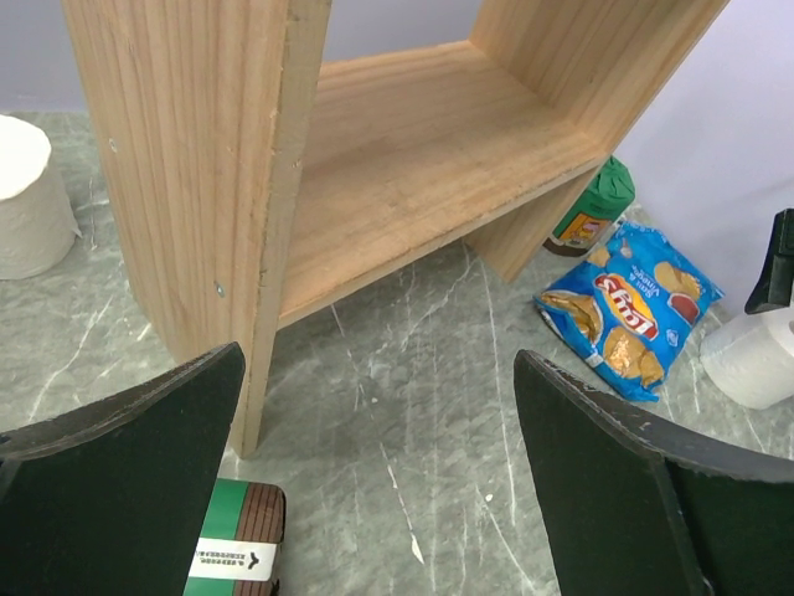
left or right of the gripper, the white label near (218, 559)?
Left, no doubt.
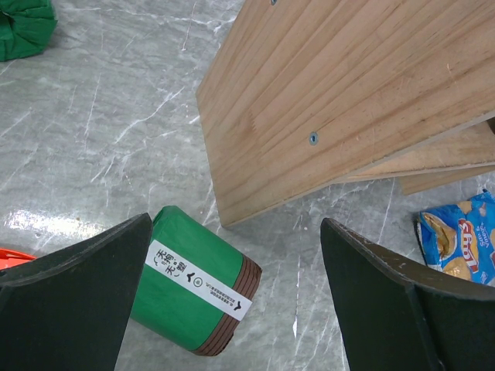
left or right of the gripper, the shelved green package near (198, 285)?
Left, no doubt.
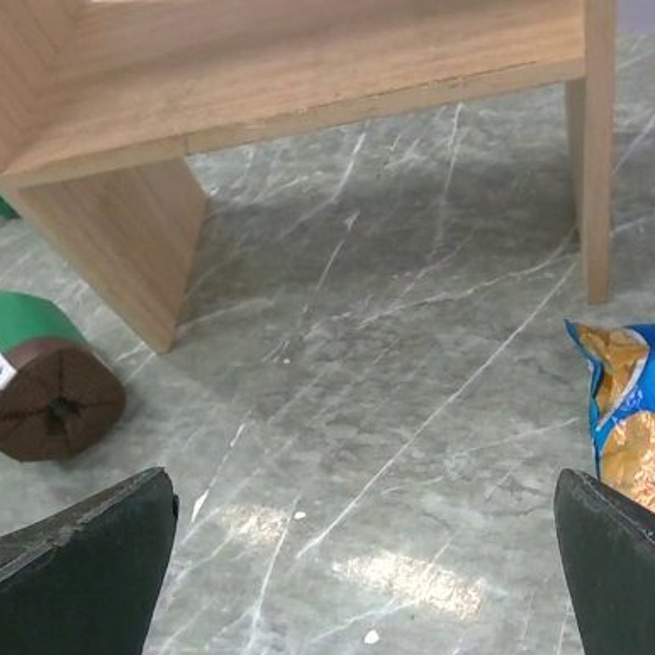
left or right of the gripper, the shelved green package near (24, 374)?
Left, no doubt.
